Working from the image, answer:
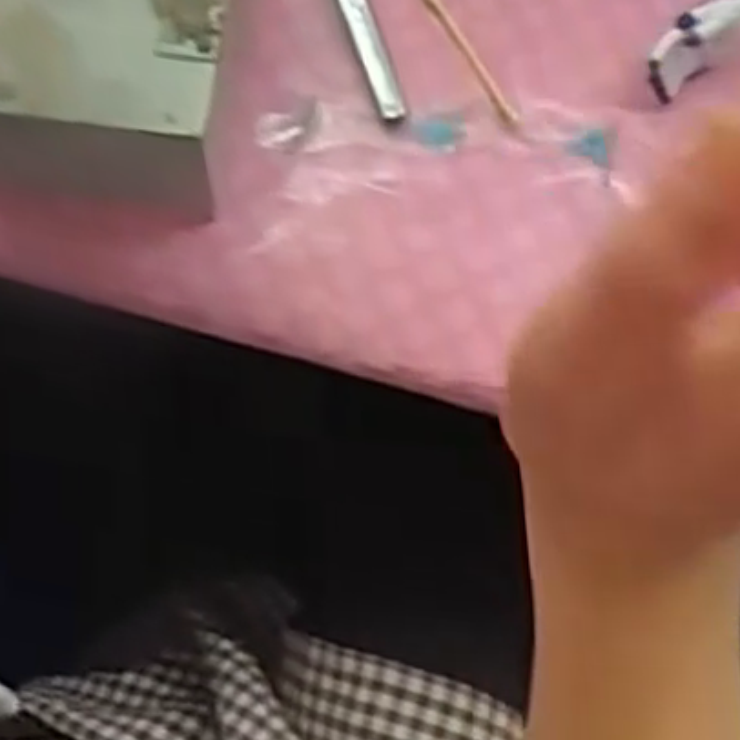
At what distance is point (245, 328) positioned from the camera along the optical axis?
44.6 cm

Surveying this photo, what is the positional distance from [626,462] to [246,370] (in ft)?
1.219

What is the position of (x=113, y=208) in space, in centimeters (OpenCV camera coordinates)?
(-9.4, -5.9, 45.1)

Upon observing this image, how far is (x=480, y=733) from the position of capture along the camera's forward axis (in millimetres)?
499

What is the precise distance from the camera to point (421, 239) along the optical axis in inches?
17.33

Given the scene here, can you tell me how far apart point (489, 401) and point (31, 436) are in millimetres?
267

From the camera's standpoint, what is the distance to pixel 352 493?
58.3 centimetres

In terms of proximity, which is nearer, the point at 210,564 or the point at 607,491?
the point at 607,491

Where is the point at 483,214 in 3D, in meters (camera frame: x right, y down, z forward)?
(0.042, -0.058, 0.453)

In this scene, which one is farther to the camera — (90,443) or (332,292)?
(90,443)

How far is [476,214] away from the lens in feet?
1.482

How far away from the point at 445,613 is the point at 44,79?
319 mm

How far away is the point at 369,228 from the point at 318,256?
0.021 meters

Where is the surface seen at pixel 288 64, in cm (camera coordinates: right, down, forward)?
(-3.1, -11.8, 47.5)

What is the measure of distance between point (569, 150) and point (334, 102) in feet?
0.299

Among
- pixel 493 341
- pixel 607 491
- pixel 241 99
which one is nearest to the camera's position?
pixel 607 491

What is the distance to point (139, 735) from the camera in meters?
0.556

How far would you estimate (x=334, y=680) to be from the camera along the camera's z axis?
1.701ft

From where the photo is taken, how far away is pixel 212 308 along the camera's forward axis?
1.469ft

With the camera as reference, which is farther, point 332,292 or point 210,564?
point 210,564

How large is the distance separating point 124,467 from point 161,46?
255mm

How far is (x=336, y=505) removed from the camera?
1.930ft

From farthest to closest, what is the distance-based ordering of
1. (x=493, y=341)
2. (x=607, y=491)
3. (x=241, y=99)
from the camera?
(x=241, y=99) > (x=493, y=341) > (x=607, y=491)
